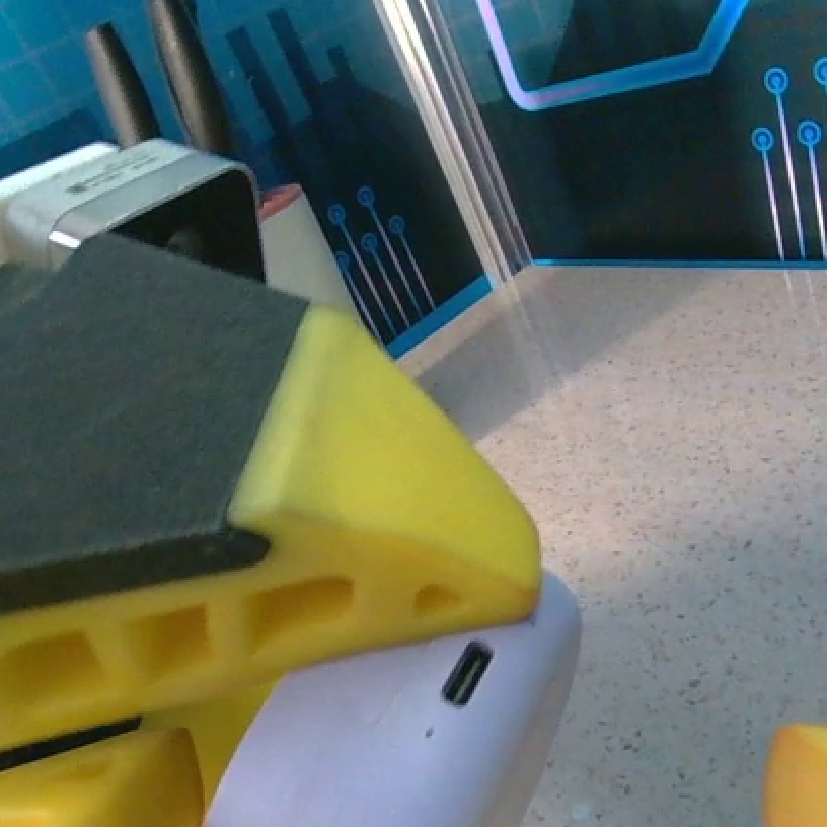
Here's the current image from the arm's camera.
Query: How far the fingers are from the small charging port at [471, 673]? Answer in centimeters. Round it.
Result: 2
